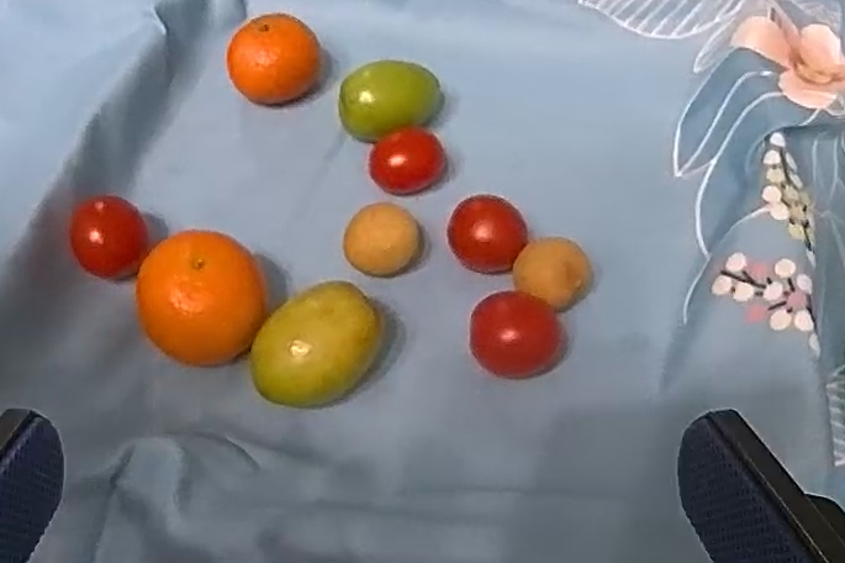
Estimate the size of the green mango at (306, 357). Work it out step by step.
Physical size ≈ 4.5 cm
Opposite edges: (266, 399), (367, 297)
Apparent size = sqrt((367 - 266)^2 + (399 - 297)^2) = 144 px
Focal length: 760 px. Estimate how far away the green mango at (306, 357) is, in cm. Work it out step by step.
Distance = focal length * physical size / apparent size = 760 * 4.5 / 144 = 23.8 cm
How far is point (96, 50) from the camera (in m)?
0.34
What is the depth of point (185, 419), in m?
0.24
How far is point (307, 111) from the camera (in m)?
0.34
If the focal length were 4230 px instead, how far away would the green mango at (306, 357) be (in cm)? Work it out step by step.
Distance = focal length * physical size / apparent size = 4230 * 4.5 / 144 = 132.2 cm
